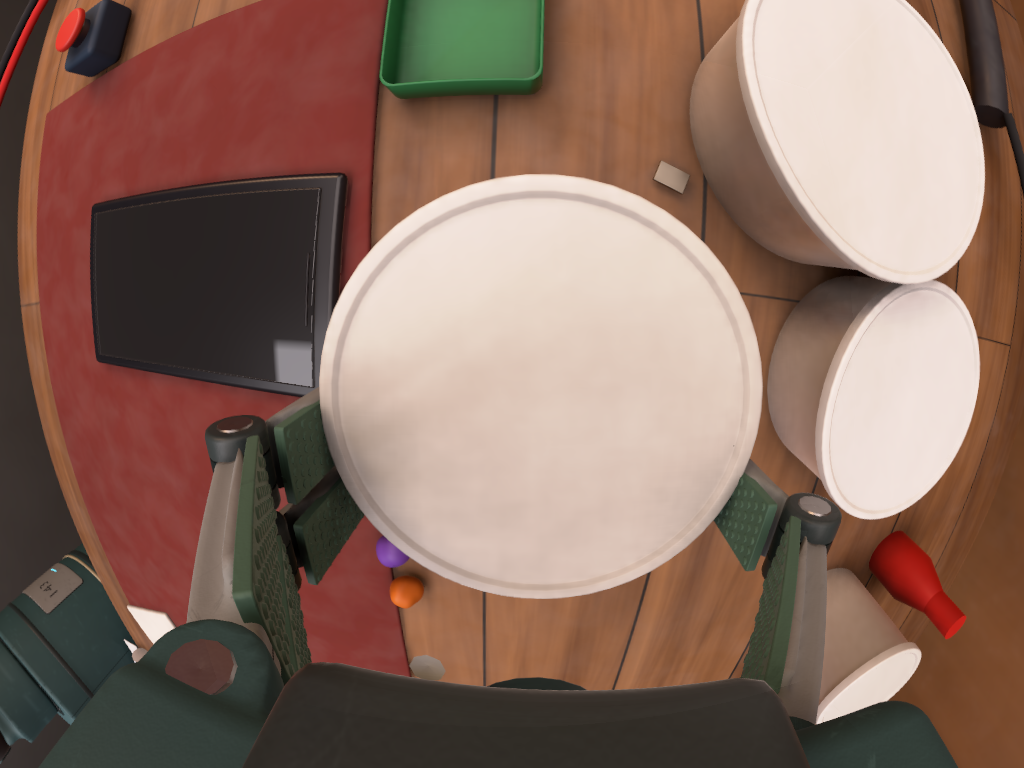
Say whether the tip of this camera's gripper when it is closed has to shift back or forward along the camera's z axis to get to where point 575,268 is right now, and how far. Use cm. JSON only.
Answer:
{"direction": "back", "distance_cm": 5.5}

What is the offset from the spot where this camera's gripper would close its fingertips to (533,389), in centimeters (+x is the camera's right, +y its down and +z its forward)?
(-0.2, -2.7, -4.4)

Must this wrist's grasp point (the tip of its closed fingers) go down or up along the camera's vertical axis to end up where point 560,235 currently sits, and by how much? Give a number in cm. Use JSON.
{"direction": "up", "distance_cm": 7.0}

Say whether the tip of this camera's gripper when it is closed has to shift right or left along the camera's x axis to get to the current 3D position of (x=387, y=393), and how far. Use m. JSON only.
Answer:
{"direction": "left", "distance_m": 0.047}

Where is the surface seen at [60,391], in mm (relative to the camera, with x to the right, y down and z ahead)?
(-549, 9, 327)

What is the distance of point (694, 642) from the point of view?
36.0cm

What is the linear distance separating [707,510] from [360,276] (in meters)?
0.14

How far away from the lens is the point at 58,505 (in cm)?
123.2

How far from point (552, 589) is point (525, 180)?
13.7cm

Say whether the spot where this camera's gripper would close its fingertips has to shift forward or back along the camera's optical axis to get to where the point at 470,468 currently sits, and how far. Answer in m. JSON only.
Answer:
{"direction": "back", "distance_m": 0.035}

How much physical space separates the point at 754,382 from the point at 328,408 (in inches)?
5.36

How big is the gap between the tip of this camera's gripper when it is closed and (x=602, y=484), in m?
0.04

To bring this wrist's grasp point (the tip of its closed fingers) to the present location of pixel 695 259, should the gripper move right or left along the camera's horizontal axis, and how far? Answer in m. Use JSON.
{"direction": "right", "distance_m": 0.044}

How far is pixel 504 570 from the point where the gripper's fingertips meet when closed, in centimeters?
4.7

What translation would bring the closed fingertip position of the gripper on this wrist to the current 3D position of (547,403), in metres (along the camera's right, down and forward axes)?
(0.002, -0.023, -0.043)

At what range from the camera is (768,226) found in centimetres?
21.6

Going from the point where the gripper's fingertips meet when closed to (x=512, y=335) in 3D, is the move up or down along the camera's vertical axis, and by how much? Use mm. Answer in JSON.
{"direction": "up", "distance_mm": 43}

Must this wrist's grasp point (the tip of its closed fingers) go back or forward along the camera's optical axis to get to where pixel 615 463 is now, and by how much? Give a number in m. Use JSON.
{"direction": "back", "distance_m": 0.039}

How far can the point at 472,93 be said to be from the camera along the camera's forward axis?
23.4 centimetres

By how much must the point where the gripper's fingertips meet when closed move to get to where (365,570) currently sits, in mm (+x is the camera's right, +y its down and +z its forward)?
(-137, 135, 172)
